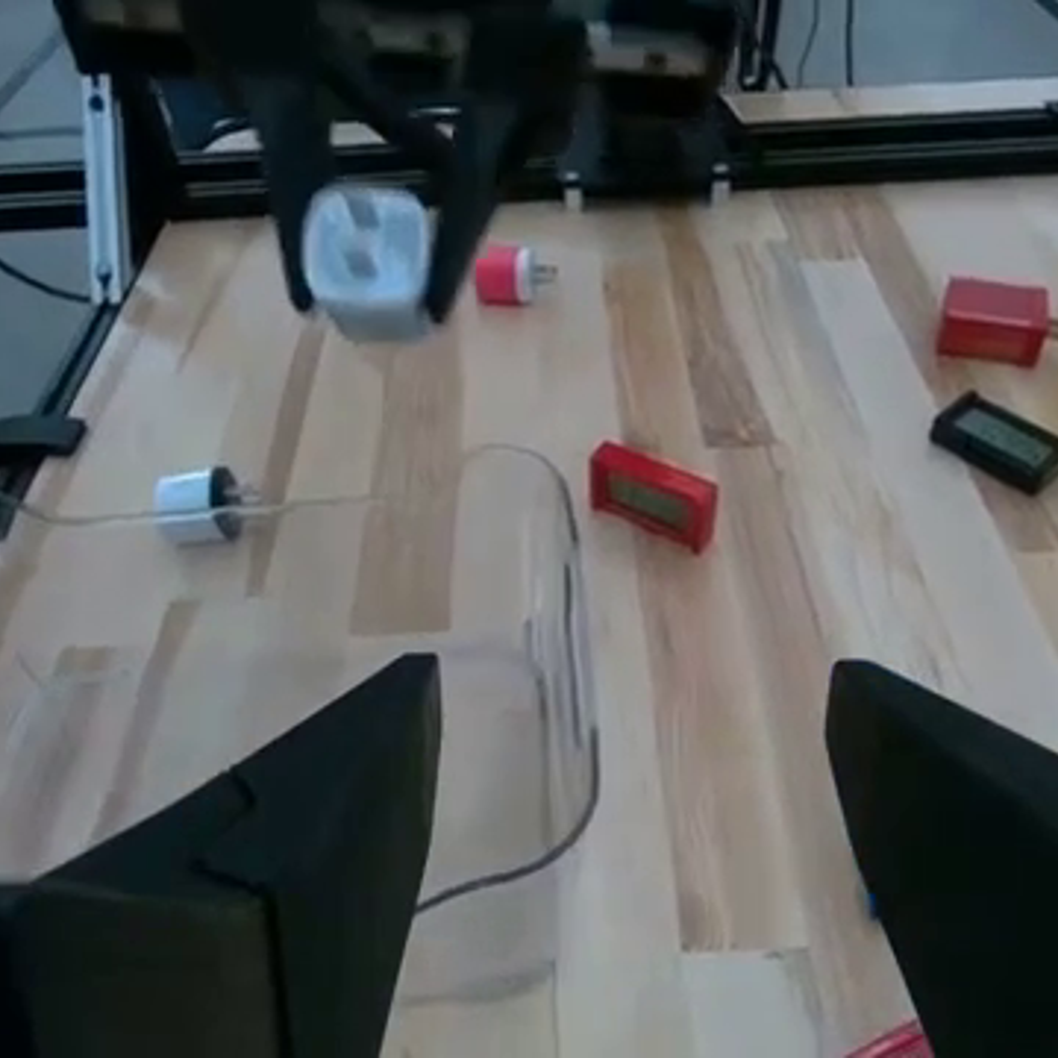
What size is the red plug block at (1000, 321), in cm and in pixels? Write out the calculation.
Actual size ≈ 5.5 cm
Opposite edges: (944, 314), (1046, 328)
Size in the image = √((1046 - 944)² + (328 - 314)²) = 103 px
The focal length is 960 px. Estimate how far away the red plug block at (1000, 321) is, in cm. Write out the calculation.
Depth = focal length × actual size / size in the image = 960 × 5.5 / 103 = 51.3 cm
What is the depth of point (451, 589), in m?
0.45
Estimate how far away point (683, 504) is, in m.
0.45
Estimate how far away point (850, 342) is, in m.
0.57
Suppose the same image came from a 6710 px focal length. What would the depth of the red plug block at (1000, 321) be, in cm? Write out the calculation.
Depth = focal length × actual size / size in the image = 6710 × 5.5 / 103 = 358.3 cm
